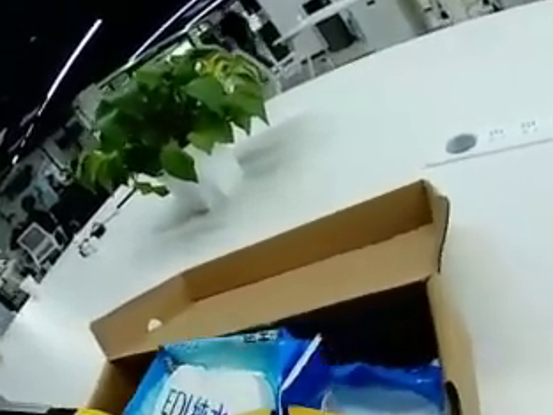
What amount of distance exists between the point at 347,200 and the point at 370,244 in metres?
0.123

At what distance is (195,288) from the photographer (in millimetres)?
426

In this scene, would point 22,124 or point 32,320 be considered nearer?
point 32,320

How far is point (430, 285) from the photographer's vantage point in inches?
6.71

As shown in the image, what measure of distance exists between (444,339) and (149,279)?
1.891 feet

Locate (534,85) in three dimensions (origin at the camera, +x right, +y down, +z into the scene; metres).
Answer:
(0.343, -0.174, 0.395)

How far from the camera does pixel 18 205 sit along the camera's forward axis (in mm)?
4934

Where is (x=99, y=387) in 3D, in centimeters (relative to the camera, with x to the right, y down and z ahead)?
(-15.9, 15.6, 27.6)

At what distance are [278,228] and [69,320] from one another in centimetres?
60.3

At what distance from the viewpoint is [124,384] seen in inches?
11.58

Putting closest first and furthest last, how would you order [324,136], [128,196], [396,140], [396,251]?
1. [396,251]
2. [396,140]
3. [324,136]
4. [128,196]

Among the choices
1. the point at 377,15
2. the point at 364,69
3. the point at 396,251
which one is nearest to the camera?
the point at 396,251

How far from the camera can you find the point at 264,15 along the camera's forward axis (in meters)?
5.117

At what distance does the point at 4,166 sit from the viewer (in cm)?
482.8

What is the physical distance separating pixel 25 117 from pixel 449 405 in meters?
6.566

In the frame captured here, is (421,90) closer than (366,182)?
No

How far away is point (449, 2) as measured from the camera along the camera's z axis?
82.41 inches

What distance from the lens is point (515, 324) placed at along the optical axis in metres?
0.206

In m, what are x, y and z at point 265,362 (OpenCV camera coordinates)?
(-0.004, 0.061, 0.138)

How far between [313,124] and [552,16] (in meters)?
0.566

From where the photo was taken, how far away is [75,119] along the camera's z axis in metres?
5.387

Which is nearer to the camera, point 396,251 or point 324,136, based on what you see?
point 396,251

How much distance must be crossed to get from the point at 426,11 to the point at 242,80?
306.2 cm
